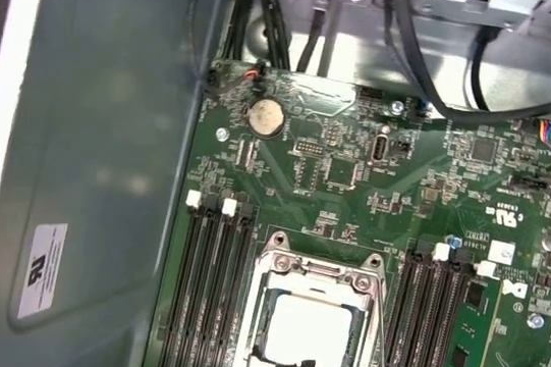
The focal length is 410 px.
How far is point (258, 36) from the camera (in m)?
0.249
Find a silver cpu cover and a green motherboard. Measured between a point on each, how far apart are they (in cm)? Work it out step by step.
Silver cpu cover: pixel (311, 309), depth ≈ 22.3 cm
Green motherboard: pixel (342, 168), depth ≈ 23.0 cm
Gap across the image ≈ 8.1 cm
Depth gap = 23.0 − 22.3 = 0.7 cm
Straight-line distance = √(gap across the image² + depth gap²) = √(8.1² + 0.7²) = 8.1 cm
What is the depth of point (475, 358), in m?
0.197
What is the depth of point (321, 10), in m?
0.242
